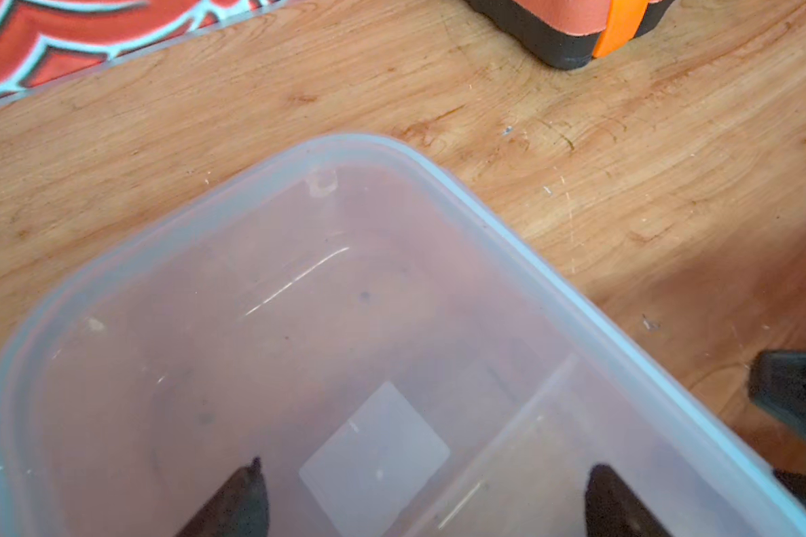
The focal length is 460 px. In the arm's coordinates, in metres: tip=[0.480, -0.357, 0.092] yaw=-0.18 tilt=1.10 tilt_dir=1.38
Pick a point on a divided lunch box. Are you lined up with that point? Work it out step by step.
Divided lunch box: at (328, 325)
Going straight down, the gripper lands at: (417, 526)
Error right in the picture: about -0.038 m
Error up in the picture: about 0.069 m
Picture right, in the arm's axes = (cos(yaw), sin(yaw)) = (cos(-0.18), sin(-0.18)) = (0.984, -0.179)
Picture up, in the arm's axes = (-sin(yaw), cos(yaw)) = (0.179, 0.984)
Move = error right * picture right + error up * picture up = -0.038 * (0.984, -0.179) + 0.069 * (0.179, 0.984) = (-0.025, 0.075) m
Goal = tip + move = (0.480, -0.357) + (-0.025, 0.075) = (0.455, -0.282) m
Distance to move = sqrt((-0.025)^2 + 0.075^2) = 0.079 m
Lined up (within 0.02 m)? 0.079 >= 0.02, so no
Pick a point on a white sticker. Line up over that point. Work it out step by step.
White sticker: at (382, 455)
Going straight down, the gripper lands at: (417, 526)
Error right in the picture: about -0.013 m
Error up in the picture: about 0.021 m
Picture right, in the arm's axes = (cos(yaw), sin(yaw)) = (cos(-0.18), sin(-0.18)) = (0.984, -0.179)
Picture up, in the arm's axes = (-sin(yaw), cos(yaw)) = (0.179, 0.984)
Move = error right * picture right + error up * picture up = -0.013 * (0.984, -0.179) + 0.021 * (0.179, 0.984) = (-0.009, 0.023) m
Goal = tip + move = (0.480, -0.357) + (-0.009, 0.023) = (0.471, -0.334) m
Distance to move = sqrt((-0.009)^2 + 0.023^2) = 0.025 m
Already lined up (within 0.02 m)? 0.025 >= 0.02, so no
